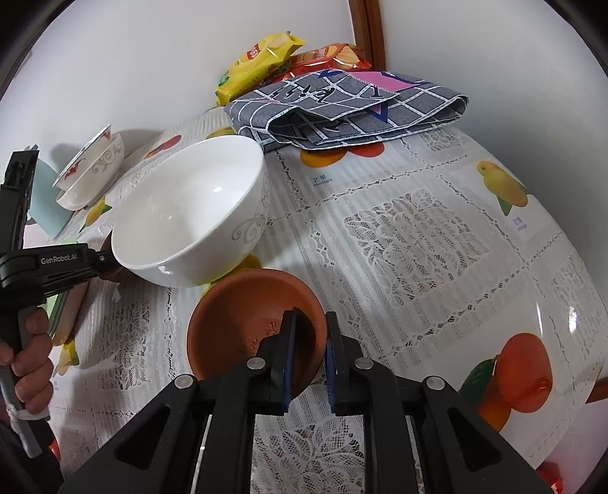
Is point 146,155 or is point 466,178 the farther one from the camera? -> point 146,155
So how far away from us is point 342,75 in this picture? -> 0.244 m
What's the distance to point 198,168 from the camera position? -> 0.169 m
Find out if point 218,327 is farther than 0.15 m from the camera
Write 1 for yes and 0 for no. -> 0
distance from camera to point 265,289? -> 0.120 m
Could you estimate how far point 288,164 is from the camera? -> 0.213 m
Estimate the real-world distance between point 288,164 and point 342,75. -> 0.174 m
